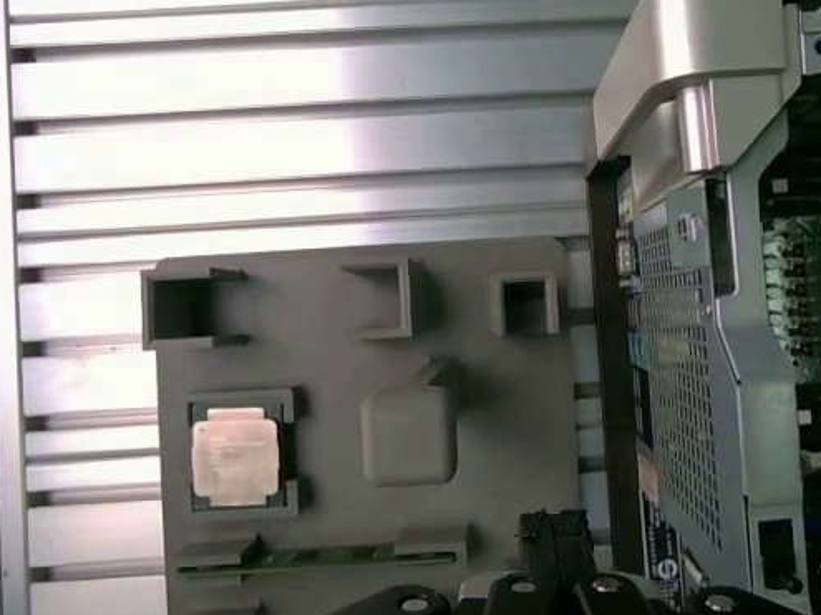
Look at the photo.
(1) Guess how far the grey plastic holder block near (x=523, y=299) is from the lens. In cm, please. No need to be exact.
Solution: 34
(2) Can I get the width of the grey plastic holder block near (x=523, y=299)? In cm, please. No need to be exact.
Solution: 3
